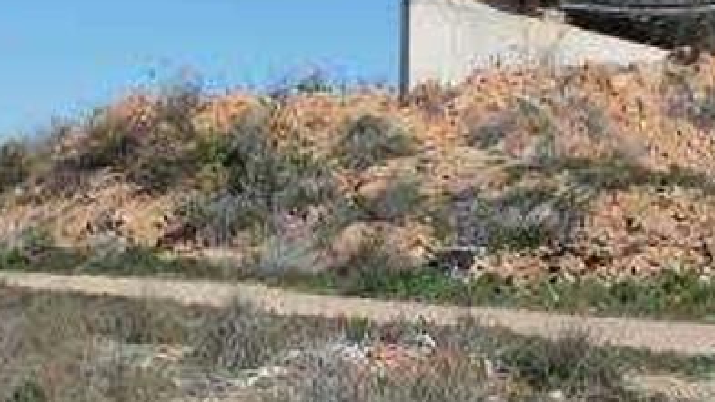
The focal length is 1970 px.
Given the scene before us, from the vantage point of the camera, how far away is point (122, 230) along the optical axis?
26863 mm

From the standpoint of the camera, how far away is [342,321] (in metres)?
14.7

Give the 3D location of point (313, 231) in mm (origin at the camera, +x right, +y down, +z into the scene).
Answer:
(-530, 379, 24204)

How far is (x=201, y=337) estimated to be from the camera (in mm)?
12674

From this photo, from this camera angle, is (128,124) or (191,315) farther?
(128,124)

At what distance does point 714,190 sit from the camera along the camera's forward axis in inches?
910

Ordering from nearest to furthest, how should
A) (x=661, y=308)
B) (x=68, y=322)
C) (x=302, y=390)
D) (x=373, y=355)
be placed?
(x=302, y=390), (x=373, y=355), (x=68, y=322), (x=661, y=308)

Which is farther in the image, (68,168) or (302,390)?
(68,168)

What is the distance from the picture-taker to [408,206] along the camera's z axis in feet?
79.0

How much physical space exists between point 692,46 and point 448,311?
586 inches

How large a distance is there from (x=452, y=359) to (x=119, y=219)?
715 inches

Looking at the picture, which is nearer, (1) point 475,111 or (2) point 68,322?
(2) point 68,322

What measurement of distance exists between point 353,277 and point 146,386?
10579 mm

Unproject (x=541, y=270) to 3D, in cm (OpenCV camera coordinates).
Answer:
(197, 74, 2113)

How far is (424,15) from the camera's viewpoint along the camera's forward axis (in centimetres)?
2964

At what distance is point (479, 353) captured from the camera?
1143 cm

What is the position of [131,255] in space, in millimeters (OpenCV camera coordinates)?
(-2735, 669, 24276)

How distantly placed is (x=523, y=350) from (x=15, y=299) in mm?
5474

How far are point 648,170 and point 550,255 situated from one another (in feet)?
10.5

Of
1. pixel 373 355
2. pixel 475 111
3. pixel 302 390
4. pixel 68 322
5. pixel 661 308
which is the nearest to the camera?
pixel 302 390

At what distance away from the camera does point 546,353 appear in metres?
11.6

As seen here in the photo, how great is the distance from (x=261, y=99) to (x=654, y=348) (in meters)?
17.0

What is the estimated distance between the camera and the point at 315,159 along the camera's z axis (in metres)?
27.0
